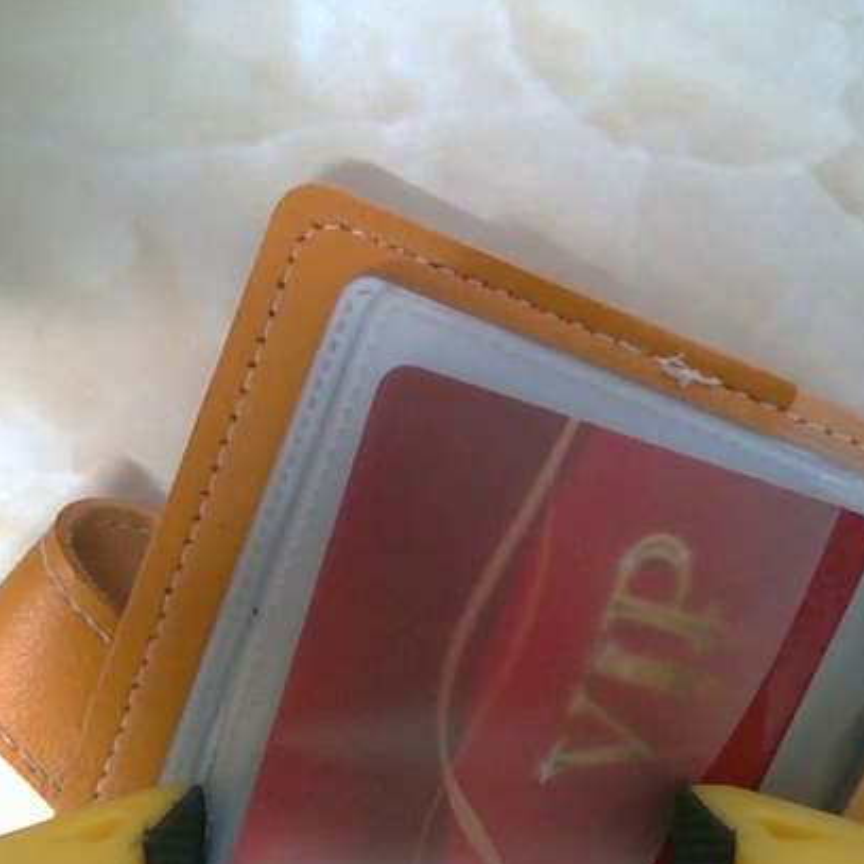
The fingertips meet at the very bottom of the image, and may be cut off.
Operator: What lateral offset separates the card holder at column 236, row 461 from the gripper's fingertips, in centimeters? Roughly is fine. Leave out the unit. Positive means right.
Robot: -2
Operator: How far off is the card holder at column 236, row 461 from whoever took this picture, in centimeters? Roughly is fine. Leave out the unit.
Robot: 9
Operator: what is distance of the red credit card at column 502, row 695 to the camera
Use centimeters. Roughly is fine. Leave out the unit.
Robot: 8
